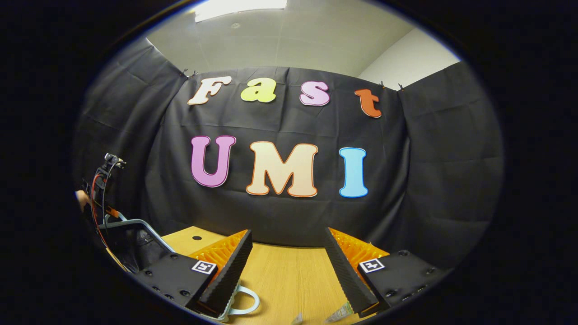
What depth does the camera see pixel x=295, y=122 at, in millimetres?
Depth: 769 mm.
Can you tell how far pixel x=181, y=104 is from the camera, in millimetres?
Depth: 733 mm.
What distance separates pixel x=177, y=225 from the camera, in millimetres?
624 mm.
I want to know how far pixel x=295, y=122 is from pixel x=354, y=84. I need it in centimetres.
The distance is about 61.7 cm.
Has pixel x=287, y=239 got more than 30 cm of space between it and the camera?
Yes
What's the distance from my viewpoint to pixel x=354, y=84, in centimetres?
About 83.3 cm from the camera.
